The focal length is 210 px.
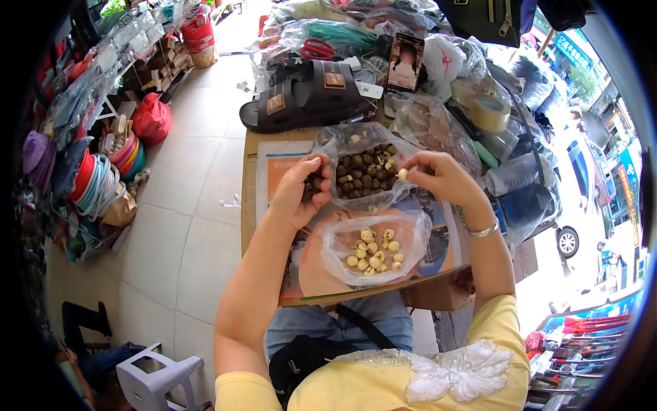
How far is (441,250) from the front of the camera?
33.6 cm

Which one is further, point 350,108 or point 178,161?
point 178,161

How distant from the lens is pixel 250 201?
1.154ft

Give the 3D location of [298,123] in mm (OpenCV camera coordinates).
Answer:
(-69, -148, 391)

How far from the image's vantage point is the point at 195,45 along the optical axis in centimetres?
133.1

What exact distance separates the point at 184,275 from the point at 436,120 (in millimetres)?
1320

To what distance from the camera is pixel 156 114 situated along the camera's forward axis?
1.058m

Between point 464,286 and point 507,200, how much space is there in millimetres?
271

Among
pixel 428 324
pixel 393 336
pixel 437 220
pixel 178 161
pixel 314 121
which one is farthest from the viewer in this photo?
pixel 178 161

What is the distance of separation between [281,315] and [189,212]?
3.146ft

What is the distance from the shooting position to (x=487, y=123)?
0.375 meters

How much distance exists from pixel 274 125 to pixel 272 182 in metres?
0.120

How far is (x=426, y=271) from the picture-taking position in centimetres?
32.2

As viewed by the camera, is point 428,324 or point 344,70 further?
point 428,324

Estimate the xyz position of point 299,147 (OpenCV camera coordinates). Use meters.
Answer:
(-0.065, -0.098, 0.389)

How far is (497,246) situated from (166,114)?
2039 mm

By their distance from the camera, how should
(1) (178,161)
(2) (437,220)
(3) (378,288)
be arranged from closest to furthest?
1. (3) (378,288)
2. (2) (437,220)
3. (1) (178,161)

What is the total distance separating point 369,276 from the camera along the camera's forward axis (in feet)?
0.942

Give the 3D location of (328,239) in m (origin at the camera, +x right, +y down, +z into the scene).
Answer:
(-0.008, 0.056, 0.286)

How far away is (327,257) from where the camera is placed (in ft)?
0.920

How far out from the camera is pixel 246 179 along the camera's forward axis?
0.367 metres

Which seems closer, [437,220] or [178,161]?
[437,220]

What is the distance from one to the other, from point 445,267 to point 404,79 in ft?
1.362
